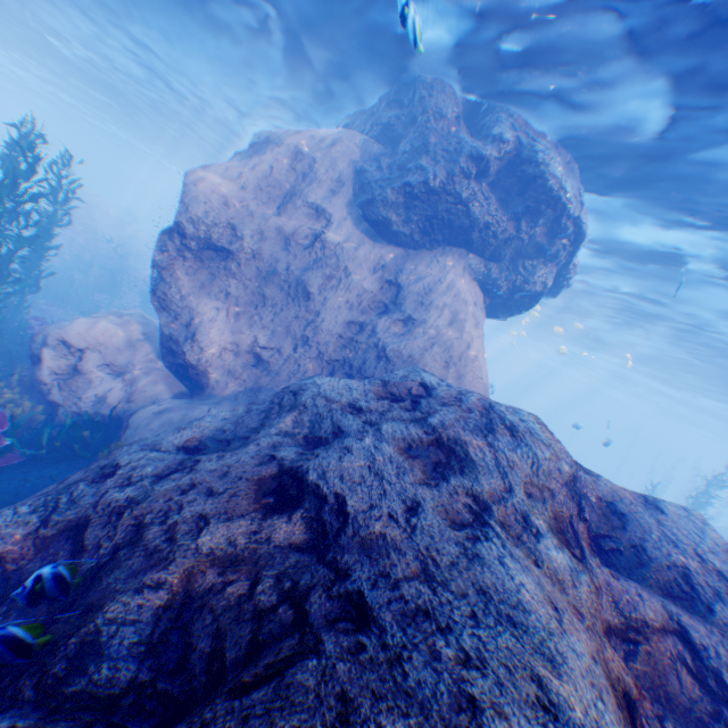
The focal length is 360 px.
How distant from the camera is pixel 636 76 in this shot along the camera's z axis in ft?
24.6

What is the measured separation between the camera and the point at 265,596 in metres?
2.97

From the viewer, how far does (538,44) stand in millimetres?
7820

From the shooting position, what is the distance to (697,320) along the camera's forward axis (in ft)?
57.5

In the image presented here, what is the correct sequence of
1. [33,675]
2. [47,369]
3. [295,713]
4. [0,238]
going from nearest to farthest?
[295,713], [33,675], [47,369], [0,238]

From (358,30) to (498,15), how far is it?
13.2ft

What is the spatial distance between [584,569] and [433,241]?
8.64 m

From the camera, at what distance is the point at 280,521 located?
148 inches

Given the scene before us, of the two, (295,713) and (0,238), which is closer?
(295,713)

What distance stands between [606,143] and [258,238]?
9.48m

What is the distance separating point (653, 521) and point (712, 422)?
5403 centimetres

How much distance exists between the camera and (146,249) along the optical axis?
33250 millimetres

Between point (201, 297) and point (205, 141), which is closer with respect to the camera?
point (201, 297)

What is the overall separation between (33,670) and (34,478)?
14.9ft

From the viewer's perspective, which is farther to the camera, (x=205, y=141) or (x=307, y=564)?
(x=205, y=141)

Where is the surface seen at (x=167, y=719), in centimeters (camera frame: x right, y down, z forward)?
(-141, 255, 261)

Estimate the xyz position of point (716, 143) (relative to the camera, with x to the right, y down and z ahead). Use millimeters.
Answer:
(7858, -4913, 8125)

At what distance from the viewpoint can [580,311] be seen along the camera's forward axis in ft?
81.7

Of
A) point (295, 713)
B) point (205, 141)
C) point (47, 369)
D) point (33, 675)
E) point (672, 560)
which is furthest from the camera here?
point (205, 141)

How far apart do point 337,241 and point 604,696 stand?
9.48m

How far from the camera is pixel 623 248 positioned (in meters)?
14.3

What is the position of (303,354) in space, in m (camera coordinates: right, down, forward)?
(-1.56, -0.25, 9.33)

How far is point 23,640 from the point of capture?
8.14 feet
